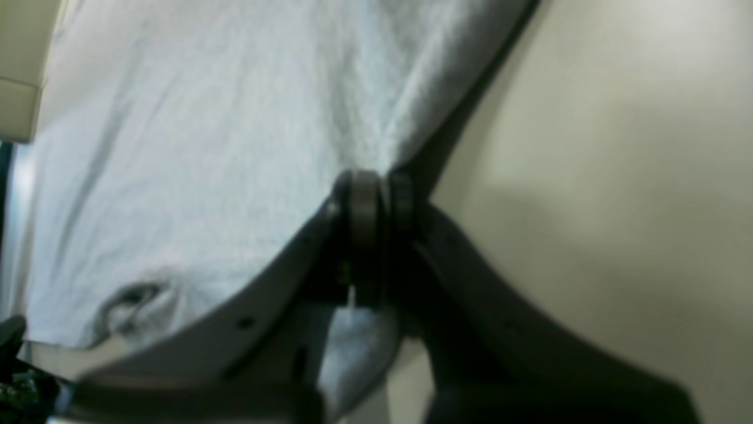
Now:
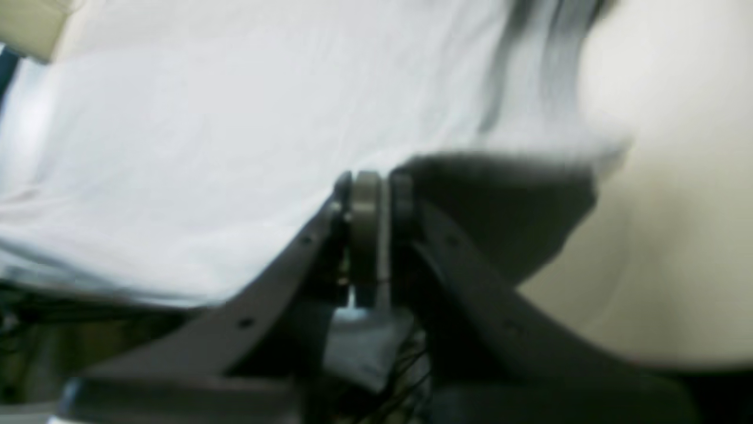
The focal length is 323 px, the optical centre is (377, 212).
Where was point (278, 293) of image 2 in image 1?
on the gripper
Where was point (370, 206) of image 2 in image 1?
moved
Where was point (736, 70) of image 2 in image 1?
out of view
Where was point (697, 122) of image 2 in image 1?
out of view
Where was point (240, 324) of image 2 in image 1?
on the gripper
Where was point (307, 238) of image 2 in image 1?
on the gripper
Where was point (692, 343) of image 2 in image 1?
out of view
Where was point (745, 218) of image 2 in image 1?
out of view
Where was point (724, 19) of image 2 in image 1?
out of view
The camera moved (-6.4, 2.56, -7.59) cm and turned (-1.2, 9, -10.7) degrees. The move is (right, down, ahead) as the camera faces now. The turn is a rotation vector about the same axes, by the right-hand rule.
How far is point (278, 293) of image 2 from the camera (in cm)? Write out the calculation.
Match in image 1: it moves with the camera, so can't triangulate
Depth ≈ 6.6 cm
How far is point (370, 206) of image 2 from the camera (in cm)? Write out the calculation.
Match in image 1: it moved, so can't triangulate
Depth ≈ 9.2 cm
